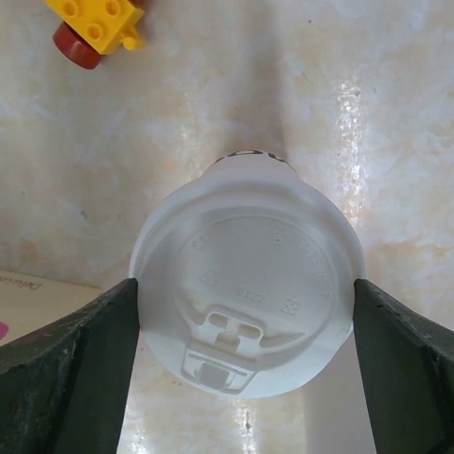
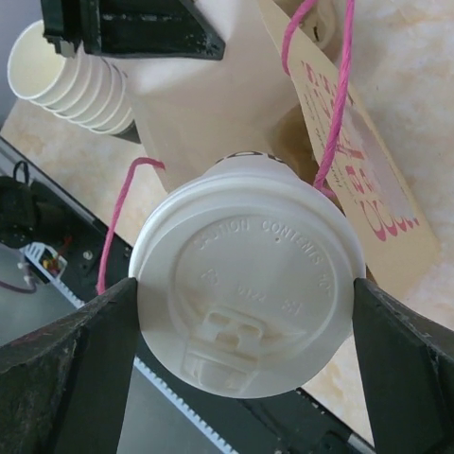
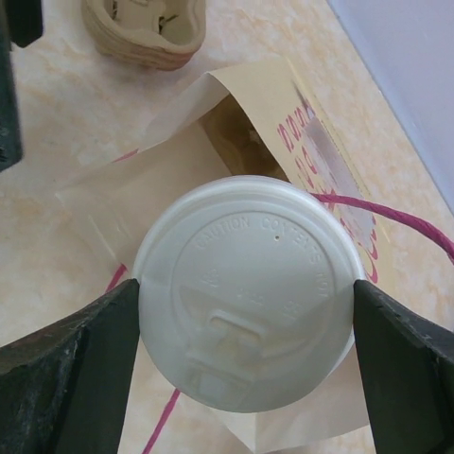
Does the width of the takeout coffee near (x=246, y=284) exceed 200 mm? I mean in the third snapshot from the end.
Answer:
no
